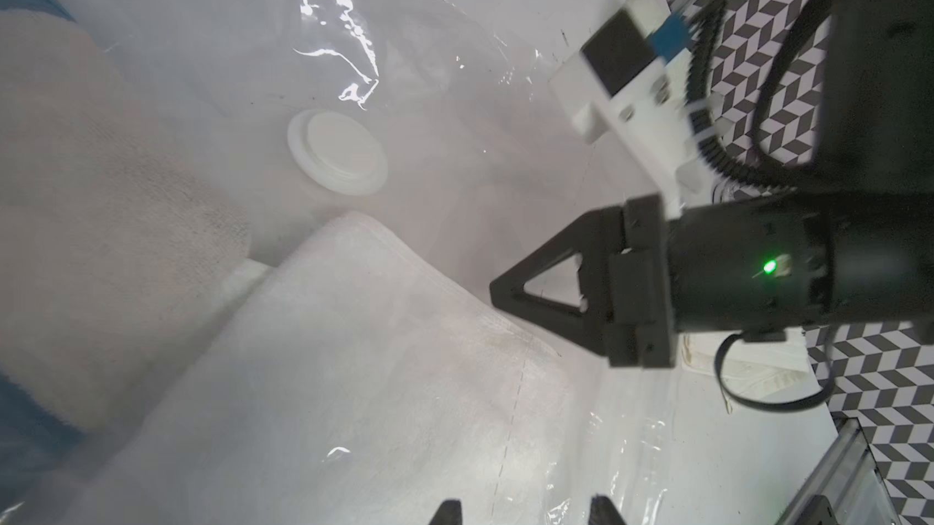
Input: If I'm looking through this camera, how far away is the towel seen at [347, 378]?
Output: The depth is 18.5cm.
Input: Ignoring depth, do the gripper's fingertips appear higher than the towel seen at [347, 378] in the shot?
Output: No.
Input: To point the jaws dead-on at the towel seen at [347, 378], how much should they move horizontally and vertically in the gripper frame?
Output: It's 7.4cm left and 3.5cm down.
